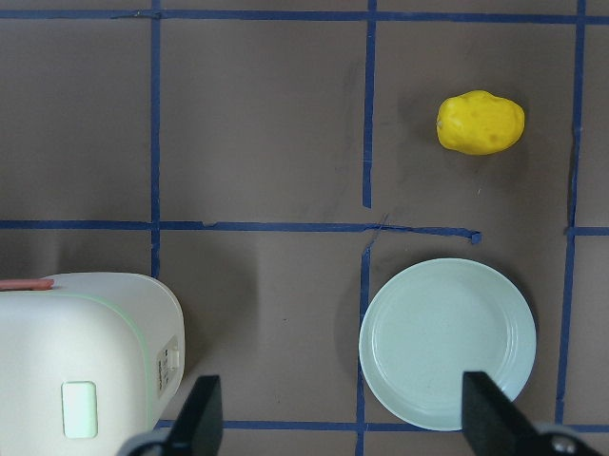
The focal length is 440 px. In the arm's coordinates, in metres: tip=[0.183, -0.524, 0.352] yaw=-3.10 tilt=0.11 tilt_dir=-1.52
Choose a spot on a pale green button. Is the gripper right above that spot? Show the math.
Pale green button: at (79, 398)
Where the gripper would land: (318, 276)
Gap right in the image ≈ -0.186 m
Gap up in the image ≈ -0.067 m
Image right, in the arm's axes = (cos(yaw), sin(yaw)) = (cos(-3.10), sin(-3.10)) = (-0.999, -0.042)
Image up, in the arm's axes = (-sin(yaw), cos(yaw)) = (0.042, -0.999)
Move = gap right · image right + gap up · image up = -0.186 · (-0.999, -0.042) + (-0.067) · (0.042, -0.999) = (0.183, 0.075) m
Goal = tip + move = (0.183, -0.524) + (0.183, 0.075) = (0.366, -0.449) m
Length of the move = √(0.183² + 0.075²) = 0.198 m
Lined up (within 0.02 m)? 0.198 ≥ 0.02, so no
